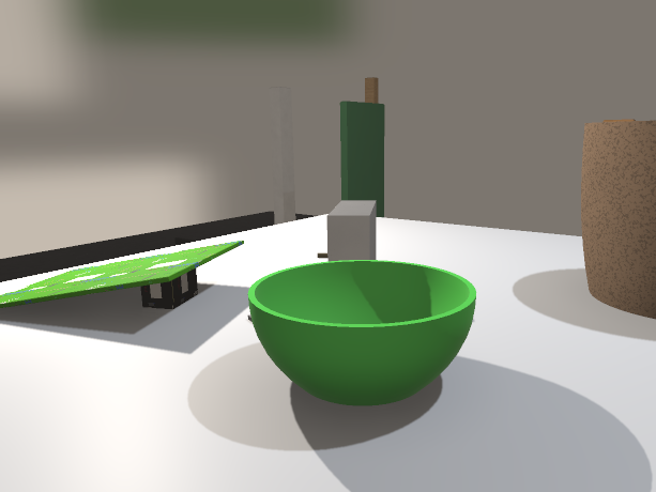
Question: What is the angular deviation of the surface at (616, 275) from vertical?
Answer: 10°

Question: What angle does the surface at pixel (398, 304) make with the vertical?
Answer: 24°

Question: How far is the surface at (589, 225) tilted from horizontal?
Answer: 83°

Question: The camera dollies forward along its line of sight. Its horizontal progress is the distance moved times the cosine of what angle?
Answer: 12°

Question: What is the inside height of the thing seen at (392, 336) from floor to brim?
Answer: 5 centimeters

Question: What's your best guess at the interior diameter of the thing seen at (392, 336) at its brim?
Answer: 13 centimeters

